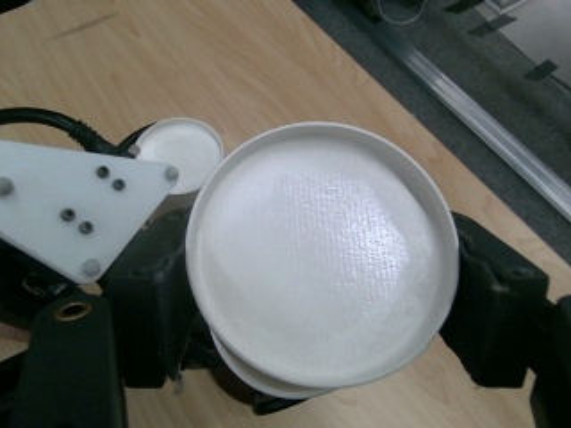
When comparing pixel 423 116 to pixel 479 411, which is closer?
pixel 479 411

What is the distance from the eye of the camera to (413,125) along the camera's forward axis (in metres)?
0.438

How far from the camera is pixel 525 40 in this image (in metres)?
1.463

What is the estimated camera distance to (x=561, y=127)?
1.297 metres

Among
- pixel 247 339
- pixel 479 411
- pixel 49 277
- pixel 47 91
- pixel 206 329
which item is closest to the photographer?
pixel 247 339

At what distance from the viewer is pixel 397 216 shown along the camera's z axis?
83 mm

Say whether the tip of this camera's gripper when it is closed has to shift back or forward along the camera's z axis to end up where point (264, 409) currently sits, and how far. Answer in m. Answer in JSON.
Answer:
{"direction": "forward", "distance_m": 0.181}

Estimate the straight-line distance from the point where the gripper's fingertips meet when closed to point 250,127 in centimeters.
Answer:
32.8

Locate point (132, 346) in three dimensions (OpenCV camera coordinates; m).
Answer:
(-0.027, 0.024, 0.069)

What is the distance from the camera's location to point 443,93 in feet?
4.336

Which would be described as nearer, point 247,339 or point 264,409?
point 247,339

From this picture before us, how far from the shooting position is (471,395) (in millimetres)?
325

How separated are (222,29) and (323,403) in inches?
17.09

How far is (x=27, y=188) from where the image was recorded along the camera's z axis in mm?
123

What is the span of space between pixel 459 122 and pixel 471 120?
0.125 feet

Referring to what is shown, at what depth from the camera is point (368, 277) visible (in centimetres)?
8.0

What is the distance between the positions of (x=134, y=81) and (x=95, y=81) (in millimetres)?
44

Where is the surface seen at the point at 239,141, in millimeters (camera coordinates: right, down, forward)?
(-49, -77, 412)

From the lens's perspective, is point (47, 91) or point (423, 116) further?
point (423, 116)

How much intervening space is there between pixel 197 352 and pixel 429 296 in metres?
0.167

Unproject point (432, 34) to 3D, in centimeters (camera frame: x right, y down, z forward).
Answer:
(54.6, -66.6, 144.2)

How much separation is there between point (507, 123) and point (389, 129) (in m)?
1.076

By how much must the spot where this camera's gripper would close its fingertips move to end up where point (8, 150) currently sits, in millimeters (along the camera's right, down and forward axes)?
(-96, -27, 9)

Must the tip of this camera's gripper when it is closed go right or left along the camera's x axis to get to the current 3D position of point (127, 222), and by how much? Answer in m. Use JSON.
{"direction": "left", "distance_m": 0.065}

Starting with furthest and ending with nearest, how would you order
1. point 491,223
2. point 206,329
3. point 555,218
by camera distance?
point 555,218, point 491,223, point 206,329

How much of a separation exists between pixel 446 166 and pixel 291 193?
1.234ft

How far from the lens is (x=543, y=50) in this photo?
4.736 feet
